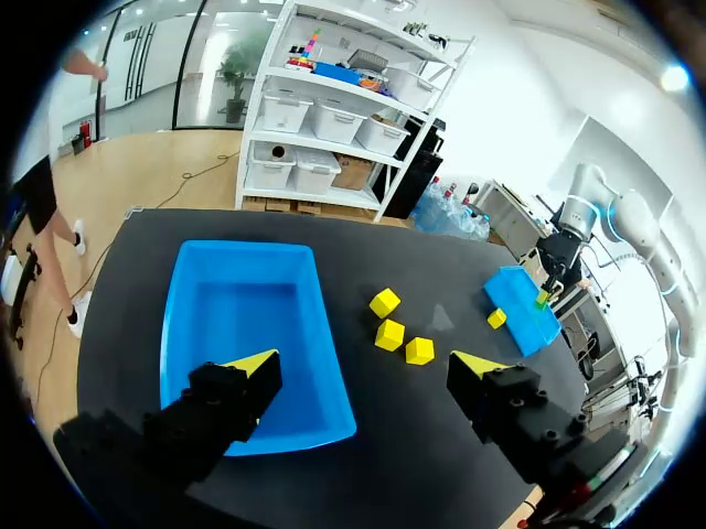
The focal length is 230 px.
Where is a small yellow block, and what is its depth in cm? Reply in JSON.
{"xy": [386, 302], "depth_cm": 34.2}
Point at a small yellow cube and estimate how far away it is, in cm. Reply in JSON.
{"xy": [496, 319], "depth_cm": 44.0}
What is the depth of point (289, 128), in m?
1.15
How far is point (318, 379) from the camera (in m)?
0.23
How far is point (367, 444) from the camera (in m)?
0.22
